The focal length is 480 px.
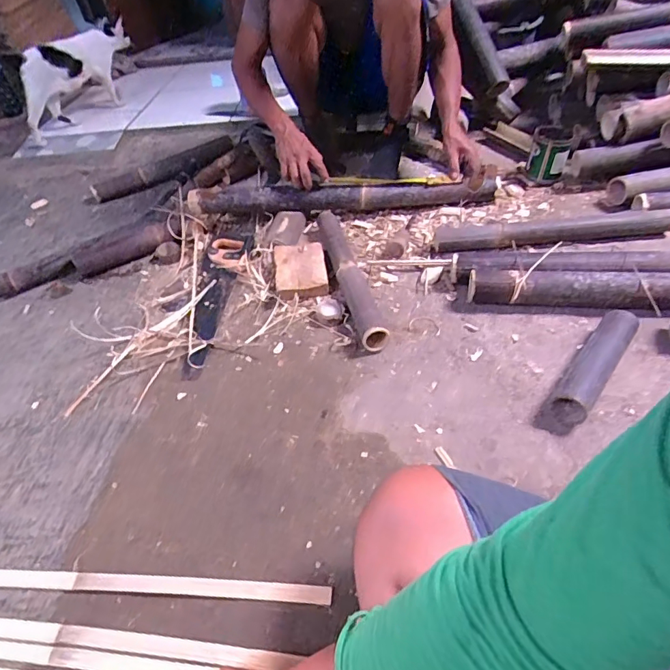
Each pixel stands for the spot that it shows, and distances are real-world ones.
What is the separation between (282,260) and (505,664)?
90.2 centimetres

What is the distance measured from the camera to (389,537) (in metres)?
0.468

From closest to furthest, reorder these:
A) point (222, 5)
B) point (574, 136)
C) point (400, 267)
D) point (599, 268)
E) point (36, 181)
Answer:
point (599, 268) → point (400, 267) → point (574, 136) → point (36, 181) → point (222, 5)

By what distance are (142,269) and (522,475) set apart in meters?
0.976

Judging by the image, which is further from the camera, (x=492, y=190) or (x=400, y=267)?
(x=492, y=190)

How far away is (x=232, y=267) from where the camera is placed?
1.141 meters

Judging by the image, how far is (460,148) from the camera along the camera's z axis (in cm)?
119.8

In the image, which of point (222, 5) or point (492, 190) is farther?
point (222, 5)

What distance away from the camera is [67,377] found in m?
0.940

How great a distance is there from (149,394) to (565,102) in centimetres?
168.5

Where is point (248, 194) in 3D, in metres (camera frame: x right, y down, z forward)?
(-0.220, -0.357, 1.211)

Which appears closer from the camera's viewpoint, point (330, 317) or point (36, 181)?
point (330, 317)

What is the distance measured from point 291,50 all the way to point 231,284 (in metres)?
0.606

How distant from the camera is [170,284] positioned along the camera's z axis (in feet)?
3.756

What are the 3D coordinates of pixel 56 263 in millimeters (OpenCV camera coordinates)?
(-671, -172, 1155)

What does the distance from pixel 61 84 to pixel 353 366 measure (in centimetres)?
153.0

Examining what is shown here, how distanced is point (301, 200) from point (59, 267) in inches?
24.21

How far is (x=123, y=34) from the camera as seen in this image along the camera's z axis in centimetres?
171.3

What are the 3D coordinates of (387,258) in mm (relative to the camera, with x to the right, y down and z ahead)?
(125, -180, 1129)

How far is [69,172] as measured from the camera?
158.2cm

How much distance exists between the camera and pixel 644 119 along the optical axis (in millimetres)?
1193

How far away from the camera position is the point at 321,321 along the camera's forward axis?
39.27 inches

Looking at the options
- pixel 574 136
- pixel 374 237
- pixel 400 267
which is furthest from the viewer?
pixel 574 136
